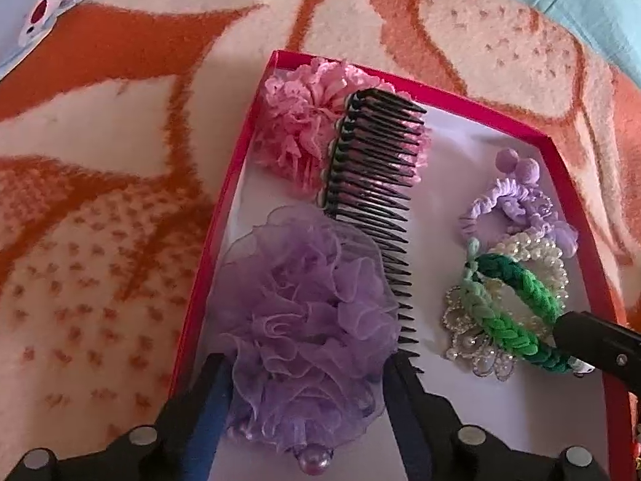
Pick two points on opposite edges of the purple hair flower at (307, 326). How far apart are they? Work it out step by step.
Physical span: about 7.8 cm
Opposite edges: (246, 439), (359, 231)
Span in pixels = sqrt((359 - 246)^2 + (439 - 231)^2) = 237 px
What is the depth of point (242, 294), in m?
0.121
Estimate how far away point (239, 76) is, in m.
0.225
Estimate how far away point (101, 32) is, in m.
0.226
